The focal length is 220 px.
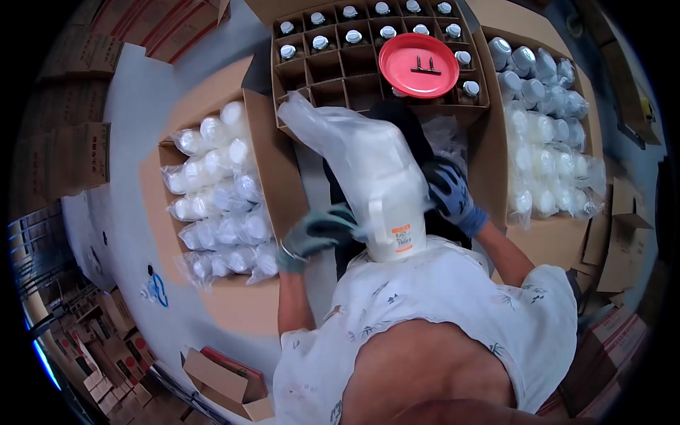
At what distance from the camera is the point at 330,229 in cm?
32.8

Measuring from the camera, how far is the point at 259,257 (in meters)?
0.73

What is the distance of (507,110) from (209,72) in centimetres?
122.9

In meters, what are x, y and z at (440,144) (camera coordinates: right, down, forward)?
(0.346, -0.232, 0.668)

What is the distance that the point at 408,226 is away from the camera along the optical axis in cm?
35.4

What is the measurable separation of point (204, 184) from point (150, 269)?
1.51 m

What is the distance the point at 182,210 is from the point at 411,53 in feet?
3.38

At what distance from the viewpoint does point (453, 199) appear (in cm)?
33.1

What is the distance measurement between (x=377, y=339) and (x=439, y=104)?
2.198 ft

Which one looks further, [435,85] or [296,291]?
[435,85]

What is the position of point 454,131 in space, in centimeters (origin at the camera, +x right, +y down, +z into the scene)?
(39.2, -27.5, 63.6)

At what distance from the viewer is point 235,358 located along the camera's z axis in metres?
1.36

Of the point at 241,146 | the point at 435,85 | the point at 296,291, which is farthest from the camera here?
the point at 241,146

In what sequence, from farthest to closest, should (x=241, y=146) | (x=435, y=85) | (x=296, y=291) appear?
(x=241, y=146) → (x=435, y=85) → (x=296, y=291)

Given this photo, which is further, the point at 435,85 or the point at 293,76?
the point at 293,76

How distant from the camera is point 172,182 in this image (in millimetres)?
715

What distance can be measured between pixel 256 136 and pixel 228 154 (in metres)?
0.12

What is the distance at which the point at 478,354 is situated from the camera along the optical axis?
0.415ft

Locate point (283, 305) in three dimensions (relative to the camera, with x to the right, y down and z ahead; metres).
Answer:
(-0.103, 0.171, 0.361)

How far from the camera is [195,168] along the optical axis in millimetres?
696

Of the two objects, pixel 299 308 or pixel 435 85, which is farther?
pixel 435 85

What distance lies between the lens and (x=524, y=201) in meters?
0.50

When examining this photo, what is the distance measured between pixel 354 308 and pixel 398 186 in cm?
17.6
